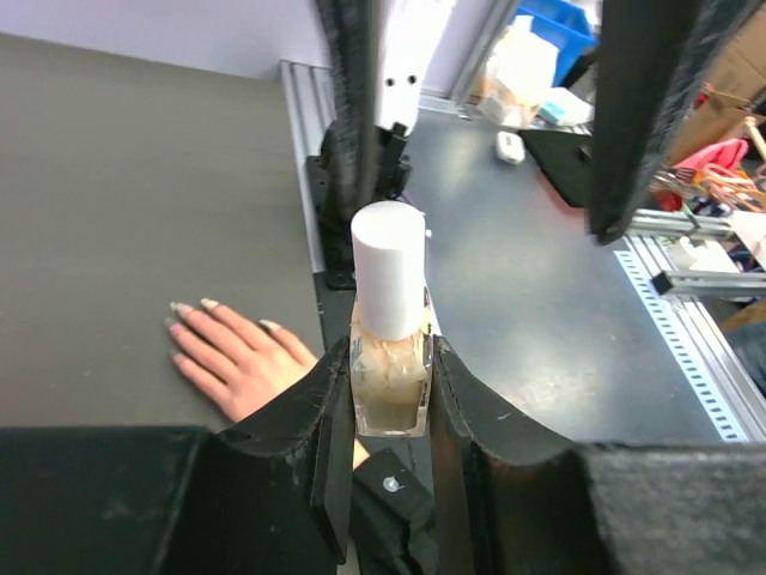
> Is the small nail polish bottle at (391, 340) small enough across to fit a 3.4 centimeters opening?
yep
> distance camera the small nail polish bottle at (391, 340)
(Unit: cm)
11.2 centimeters or so.
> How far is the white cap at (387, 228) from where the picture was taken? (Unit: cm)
That's 9.5 centimeters.
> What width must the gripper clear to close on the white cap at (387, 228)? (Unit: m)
About 0.015 meters.
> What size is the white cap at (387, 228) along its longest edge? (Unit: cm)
3.2 centimeters or so.
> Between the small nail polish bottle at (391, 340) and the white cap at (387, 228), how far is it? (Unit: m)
About 0.030 meters apart.
